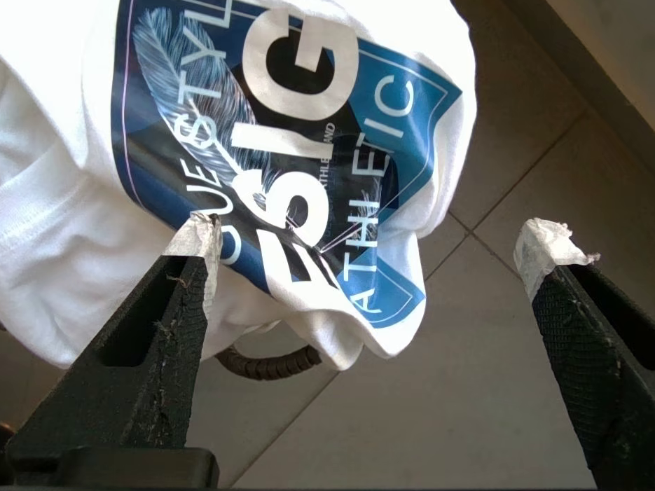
Input: Is the spot at column 122, row 57 nearer the camera than the spot at column 48, row 302, or is it the reverse?
Output: The spot at column 122, row 57
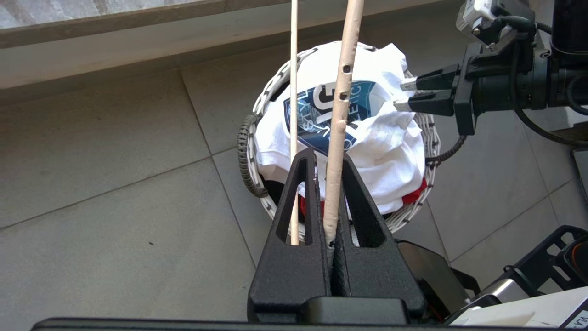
Input: Is the spot at column 560, row 125 nearer the camera than the spot at column 188, row 300, or is it the reverse?
Output: The spot at column 188, row 300
